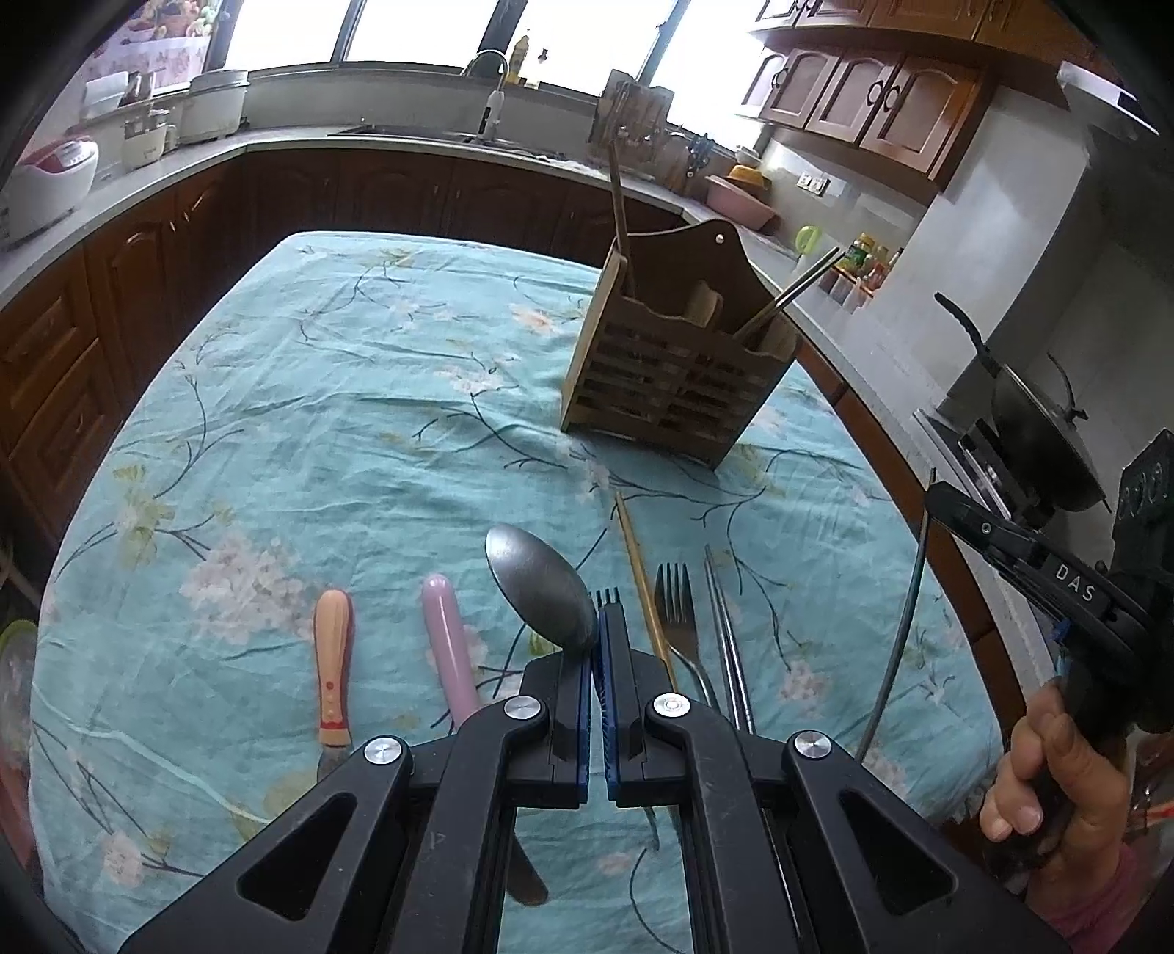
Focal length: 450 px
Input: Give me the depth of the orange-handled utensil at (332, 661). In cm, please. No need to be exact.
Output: 17cm.
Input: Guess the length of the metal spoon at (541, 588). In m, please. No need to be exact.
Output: 0.04m.
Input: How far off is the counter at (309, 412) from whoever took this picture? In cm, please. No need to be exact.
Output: 27cm.
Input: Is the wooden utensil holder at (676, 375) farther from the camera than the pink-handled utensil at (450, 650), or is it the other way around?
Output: The wooden utensil holder.
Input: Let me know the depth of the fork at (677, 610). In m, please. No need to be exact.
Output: 0.27m.
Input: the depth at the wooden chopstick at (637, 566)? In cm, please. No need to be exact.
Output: 28cm.
